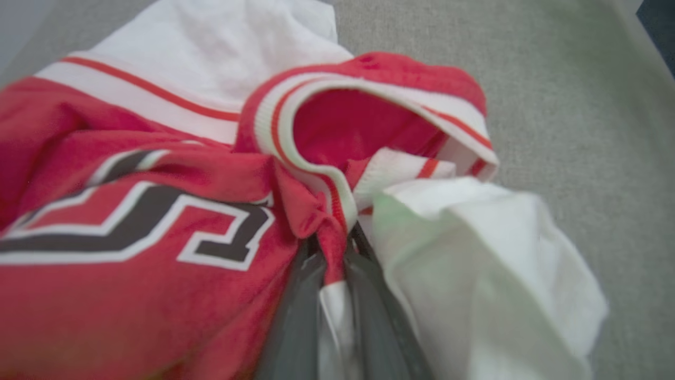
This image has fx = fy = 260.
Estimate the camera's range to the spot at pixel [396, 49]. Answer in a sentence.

Seen from the camera, the spot at pixel [396, 49] lies at a depth of 13 cm.

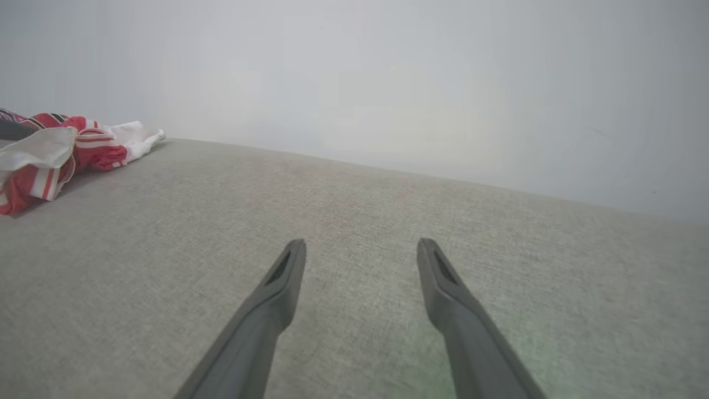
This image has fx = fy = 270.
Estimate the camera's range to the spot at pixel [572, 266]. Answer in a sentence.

Seen from the camera, the spot at pixel [572, 266] lies at a depth of 17 cm.

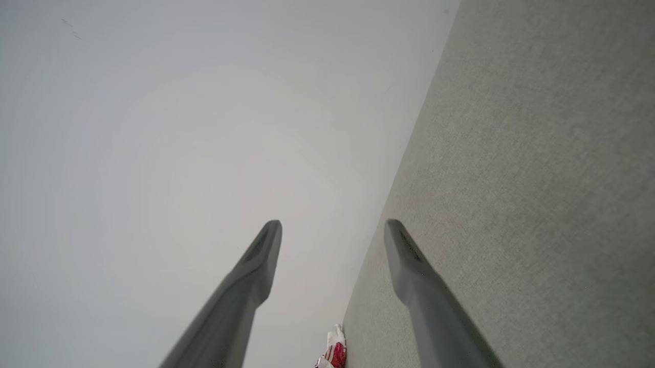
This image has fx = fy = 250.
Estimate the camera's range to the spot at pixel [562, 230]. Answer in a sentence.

Seen from the camera, the spot at pixel [562, 230] lies at a depth of 15 cm.

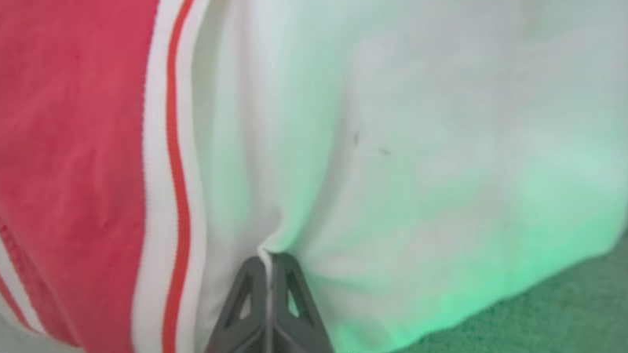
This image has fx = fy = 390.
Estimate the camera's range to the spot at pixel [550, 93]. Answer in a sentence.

Seen from the camera, the spot at pixel [550, 93] lies at a depth of 8 cm.

